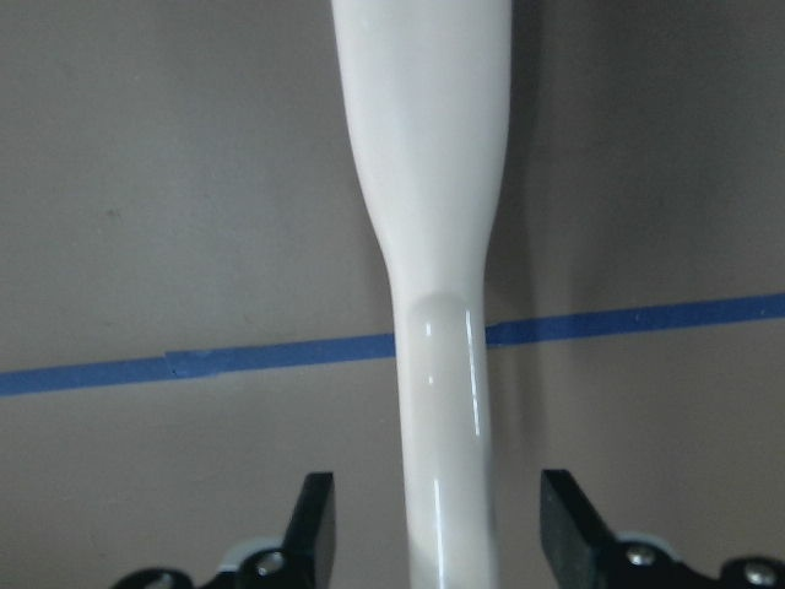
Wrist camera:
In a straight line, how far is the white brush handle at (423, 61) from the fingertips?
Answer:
11.6 centimetres away.
